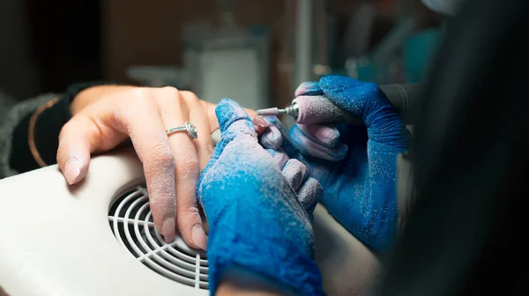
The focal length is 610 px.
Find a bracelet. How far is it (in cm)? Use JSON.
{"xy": [33, 130], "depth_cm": 50.2}
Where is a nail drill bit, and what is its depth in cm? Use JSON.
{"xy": [280, 112], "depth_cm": 37.6}
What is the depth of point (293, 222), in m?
0.311
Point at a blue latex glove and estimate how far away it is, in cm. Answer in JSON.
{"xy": [353, 157], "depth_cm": 38.5}
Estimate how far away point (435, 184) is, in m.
0.254
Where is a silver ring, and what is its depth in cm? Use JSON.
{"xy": [184, 129], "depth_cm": 38.8}
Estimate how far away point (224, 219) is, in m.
0.308
